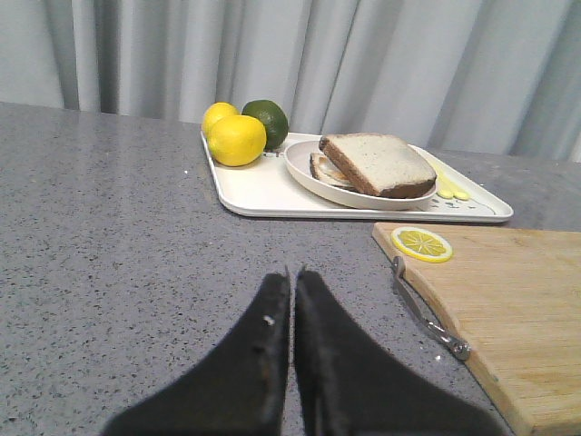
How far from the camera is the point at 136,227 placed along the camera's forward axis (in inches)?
15.88

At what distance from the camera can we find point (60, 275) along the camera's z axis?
326 millimetres

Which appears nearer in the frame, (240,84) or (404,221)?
(404,221)

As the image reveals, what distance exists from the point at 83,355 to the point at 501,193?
25.47 inches

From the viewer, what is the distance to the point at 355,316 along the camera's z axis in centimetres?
34.5

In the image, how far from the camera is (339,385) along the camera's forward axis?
2.64 inches

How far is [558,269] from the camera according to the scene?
460mm

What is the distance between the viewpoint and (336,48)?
2.309ft

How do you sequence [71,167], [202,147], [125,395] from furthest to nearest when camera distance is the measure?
[202,147] → [71,167] → [125,395]

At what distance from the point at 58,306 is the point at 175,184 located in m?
0.22

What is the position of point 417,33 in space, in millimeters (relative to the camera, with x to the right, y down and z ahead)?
(218, -285, 776)

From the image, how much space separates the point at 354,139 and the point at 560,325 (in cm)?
30.2

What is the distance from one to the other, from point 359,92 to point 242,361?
751mm

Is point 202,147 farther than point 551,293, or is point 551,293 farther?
point 202,147

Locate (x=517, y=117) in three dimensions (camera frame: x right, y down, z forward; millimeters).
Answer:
(437, -155, 865)

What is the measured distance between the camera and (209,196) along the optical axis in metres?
0.49

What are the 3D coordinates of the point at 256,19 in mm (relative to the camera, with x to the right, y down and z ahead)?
(-52, -268, 673)

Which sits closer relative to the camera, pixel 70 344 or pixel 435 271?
pixel 70 344

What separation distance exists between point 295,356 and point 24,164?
1.543 ft

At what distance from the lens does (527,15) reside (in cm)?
78.9

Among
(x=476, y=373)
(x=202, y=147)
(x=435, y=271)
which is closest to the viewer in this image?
(x=476, y=373)

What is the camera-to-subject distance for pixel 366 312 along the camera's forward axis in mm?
353

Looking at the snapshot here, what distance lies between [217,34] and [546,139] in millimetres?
695
